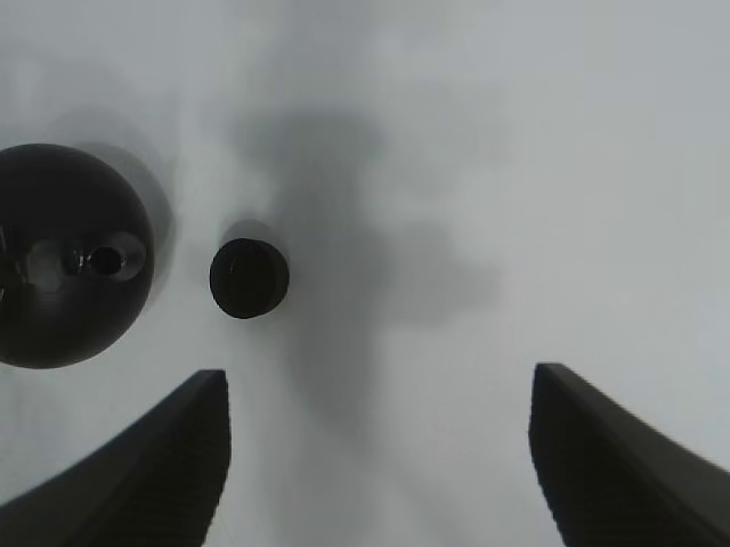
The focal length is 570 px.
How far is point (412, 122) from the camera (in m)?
0.327
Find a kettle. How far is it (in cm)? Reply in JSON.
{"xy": [63, 256], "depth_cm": 29.3}
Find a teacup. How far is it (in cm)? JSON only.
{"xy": [249, 277], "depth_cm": 32.2}
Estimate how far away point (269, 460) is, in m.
0.360
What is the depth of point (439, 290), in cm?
32.4
